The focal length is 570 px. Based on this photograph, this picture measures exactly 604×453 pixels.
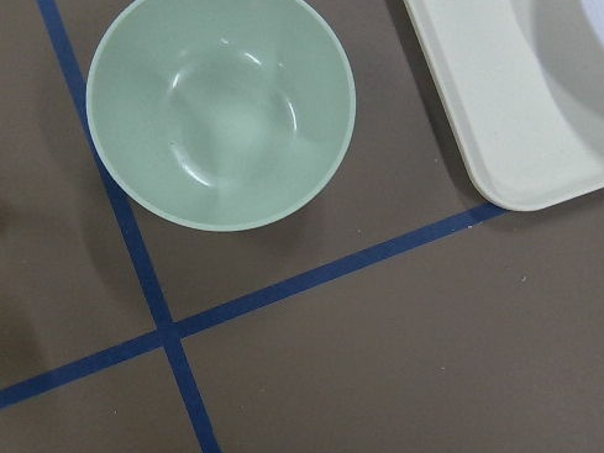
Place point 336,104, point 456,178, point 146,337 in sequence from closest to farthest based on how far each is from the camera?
1. point 336,104
2. point 146,337
3. point 456,178

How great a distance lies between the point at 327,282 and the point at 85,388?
15.0cm

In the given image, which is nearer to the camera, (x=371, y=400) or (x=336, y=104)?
(x=336, y=104)

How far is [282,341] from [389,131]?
0.142m

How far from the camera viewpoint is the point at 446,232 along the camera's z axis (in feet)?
1.137

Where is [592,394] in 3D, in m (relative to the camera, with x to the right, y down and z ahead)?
(0.174, 0.101, 0.342)

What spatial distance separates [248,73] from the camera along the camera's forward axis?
33.2 cm

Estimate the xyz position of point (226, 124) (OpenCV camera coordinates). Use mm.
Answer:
(-43, -59, 330)

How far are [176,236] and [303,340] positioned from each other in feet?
0.313

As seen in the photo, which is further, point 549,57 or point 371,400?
point 549,57

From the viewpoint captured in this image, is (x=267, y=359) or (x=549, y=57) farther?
(x=549, y=57)

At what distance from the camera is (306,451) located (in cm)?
32.3

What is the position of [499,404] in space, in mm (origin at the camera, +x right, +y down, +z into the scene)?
(117, 105, 336)

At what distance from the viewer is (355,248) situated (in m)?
0.341

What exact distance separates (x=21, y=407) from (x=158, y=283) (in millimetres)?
101

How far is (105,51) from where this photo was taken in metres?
0.287

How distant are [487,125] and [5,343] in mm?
309

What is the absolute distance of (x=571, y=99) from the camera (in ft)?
1.190

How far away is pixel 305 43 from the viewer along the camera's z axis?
308 mm

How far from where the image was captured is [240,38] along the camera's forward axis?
0.325 m

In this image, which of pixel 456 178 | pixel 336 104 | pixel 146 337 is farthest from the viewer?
pixel 456 178

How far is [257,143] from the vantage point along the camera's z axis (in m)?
0.330

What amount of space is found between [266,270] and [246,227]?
60 mm
